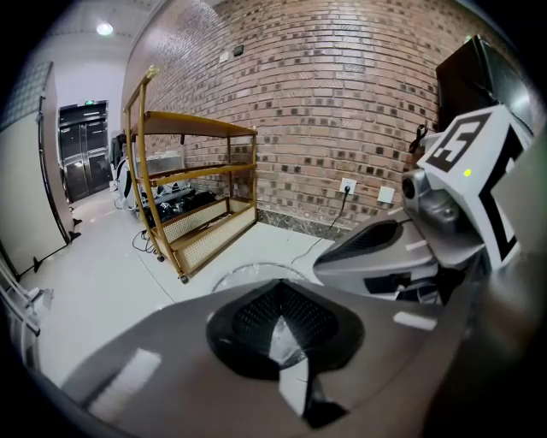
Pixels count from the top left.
Q: Does pixel 170,120 appear closer to the camera than pixel 159,264 in this picture? (yes/no)
A: Yes
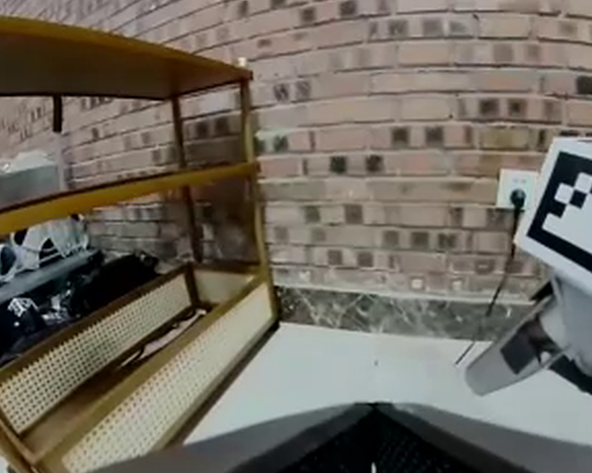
Q: Does pixel 97,151 appear closer to the camera than pixel 276,408 in this picture? (yes/no)
A: No
